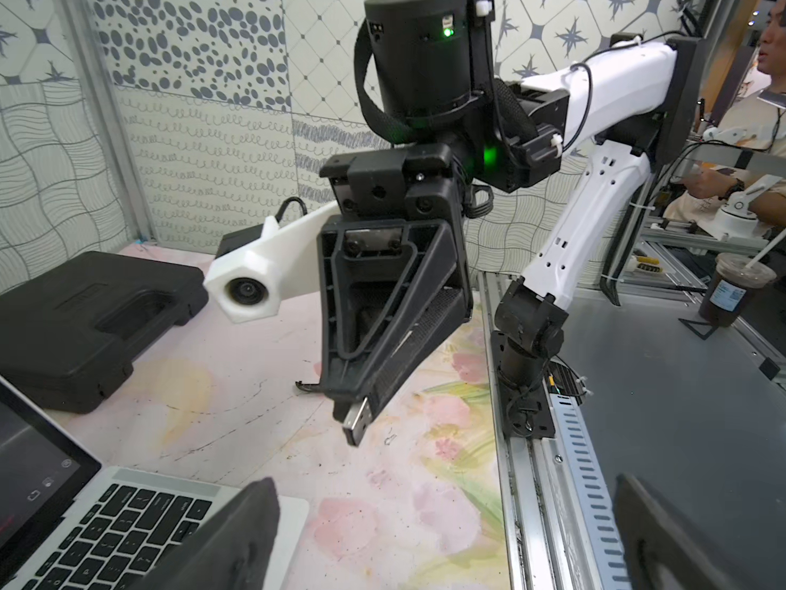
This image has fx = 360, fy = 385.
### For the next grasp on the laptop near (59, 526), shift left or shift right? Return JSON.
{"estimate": "left"}

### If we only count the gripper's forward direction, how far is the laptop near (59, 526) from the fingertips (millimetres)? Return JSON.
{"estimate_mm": 136}

